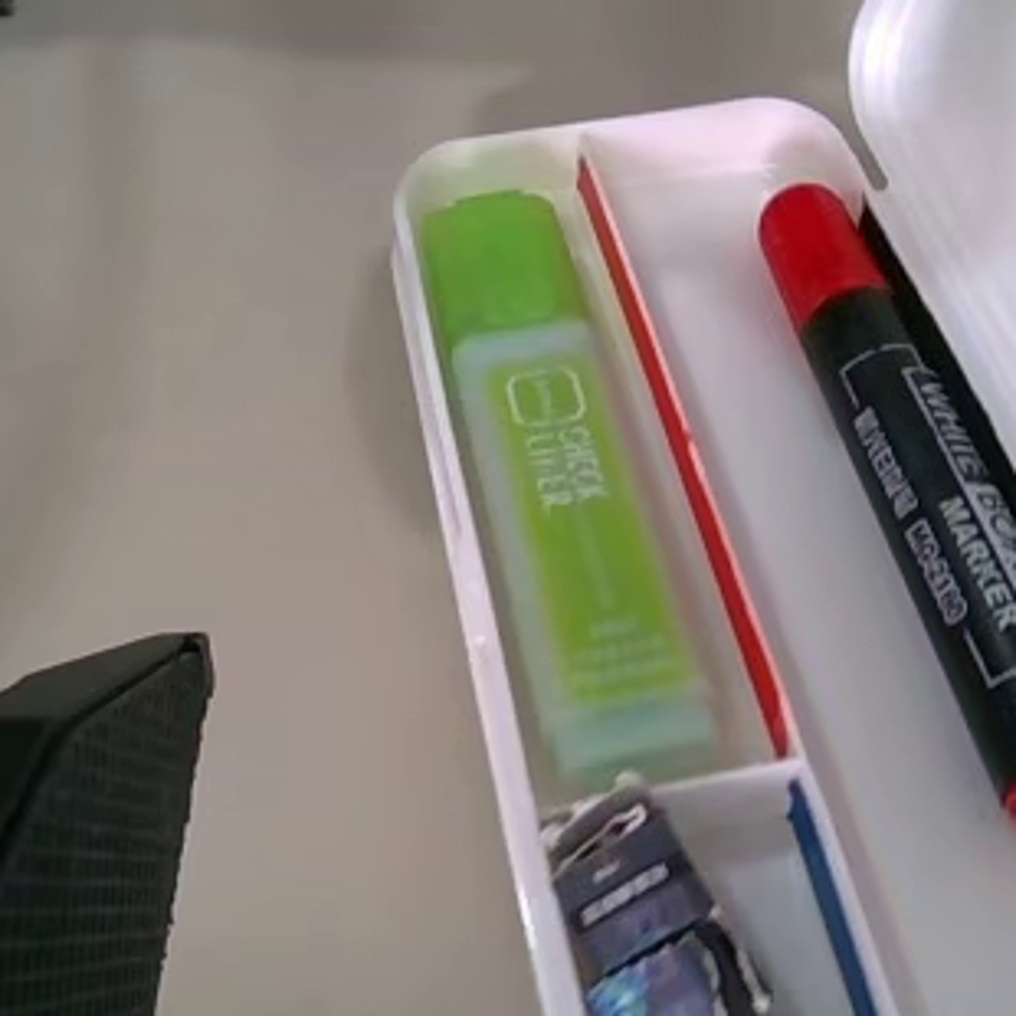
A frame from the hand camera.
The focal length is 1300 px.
Input: Camera's view: is leftward or rightward the way to push the lime-green highlighter @ (x=621, y=689) so it ends up touching the slim black red-capped marker @ (x=984, y=598)? Format: JSON
Output: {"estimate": "rightward"}
Input: To shove the slim black red-capped marker @ (x=984, y=598) toward the middle of the image, which side of it do you press on, left or right? Format: JSON
Output: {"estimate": "right"}
